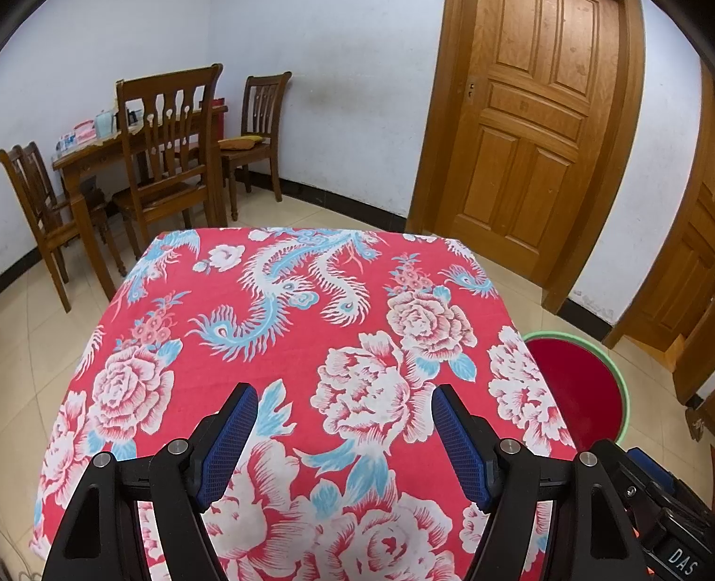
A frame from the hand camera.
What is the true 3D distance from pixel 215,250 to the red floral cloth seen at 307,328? About 22.7 centimeters
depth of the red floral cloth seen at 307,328 About 32.1 centimeters
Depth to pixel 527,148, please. About 120.7 centimeters
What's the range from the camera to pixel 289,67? About 144.7 centimeters
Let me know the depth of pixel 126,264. About 126.8 centimeters
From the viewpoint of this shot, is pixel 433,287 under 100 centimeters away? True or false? True
